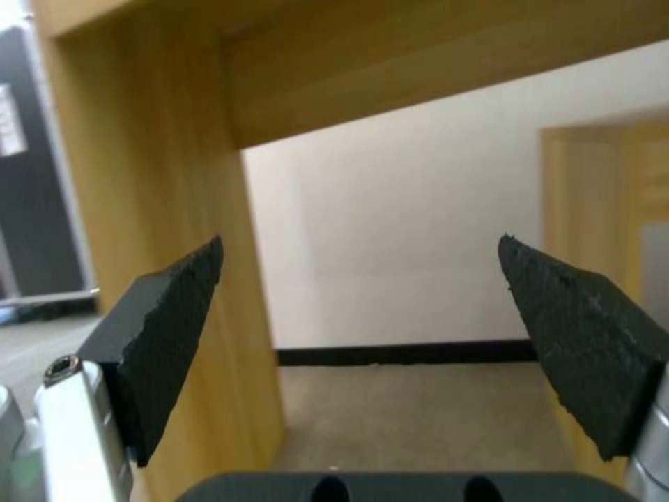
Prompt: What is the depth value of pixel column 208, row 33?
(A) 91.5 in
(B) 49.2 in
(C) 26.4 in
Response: C

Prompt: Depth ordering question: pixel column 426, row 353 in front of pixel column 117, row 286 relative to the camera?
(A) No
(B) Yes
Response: A

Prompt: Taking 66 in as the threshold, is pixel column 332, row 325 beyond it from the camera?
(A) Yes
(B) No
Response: B

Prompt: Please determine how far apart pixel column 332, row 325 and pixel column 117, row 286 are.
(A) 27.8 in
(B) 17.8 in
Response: A

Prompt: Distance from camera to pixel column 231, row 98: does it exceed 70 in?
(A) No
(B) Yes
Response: A

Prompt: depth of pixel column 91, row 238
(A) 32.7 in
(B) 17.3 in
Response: B

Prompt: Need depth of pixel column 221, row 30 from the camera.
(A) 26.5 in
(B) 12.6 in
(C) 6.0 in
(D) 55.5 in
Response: A

